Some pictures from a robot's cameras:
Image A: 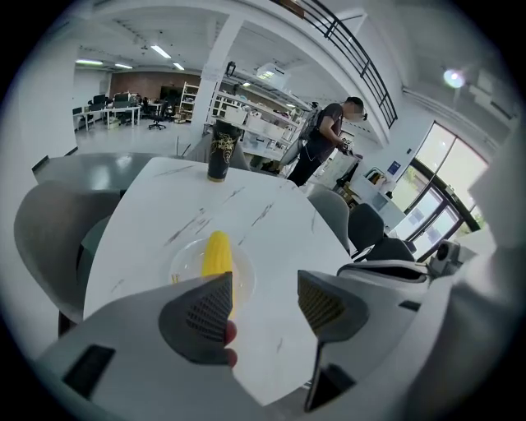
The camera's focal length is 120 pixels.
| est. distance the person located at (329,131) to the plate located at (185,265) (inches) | 53.9 |
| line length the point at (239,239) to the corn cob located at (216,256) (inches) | 3.8 |
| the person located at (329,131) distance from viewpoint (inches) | 37.6 |
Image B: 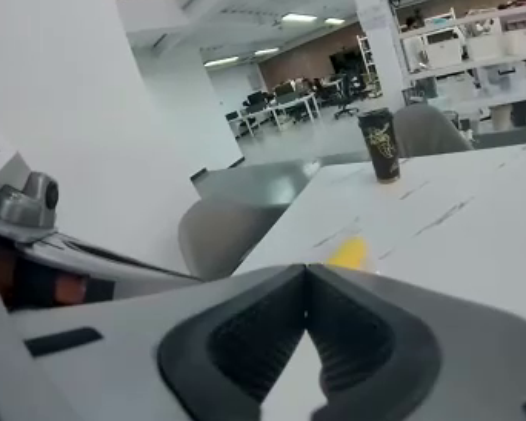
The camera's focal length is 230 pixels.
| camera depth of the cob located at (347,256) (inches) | 15.0 |
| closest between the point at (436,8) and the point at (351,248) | point at (351,248) |
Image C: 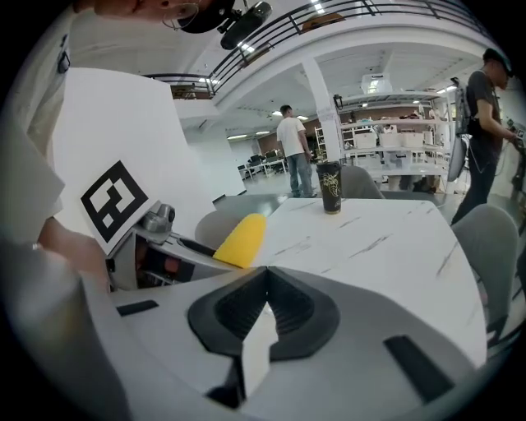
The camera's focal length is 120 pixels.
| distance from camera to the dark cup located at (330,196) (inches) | 16.1 |
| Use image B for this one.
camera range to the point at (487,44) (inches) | 42.1 |
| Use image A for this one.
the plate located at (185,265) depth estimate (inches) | 7.5 |
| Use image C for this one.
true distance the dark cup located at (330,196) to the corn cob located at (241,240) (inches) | 15.0 |
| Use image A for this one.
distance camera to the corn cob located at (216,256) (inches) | 7.6 |
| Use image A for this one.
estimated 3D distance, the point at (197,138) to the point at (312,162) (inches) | 67.1 |
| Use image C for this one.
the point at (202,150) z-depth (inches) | 144.9 |
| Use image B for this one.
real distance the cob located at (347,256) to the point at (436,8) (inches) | 243.3 |
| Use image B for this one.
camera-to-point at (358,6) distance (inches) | 57.0 |
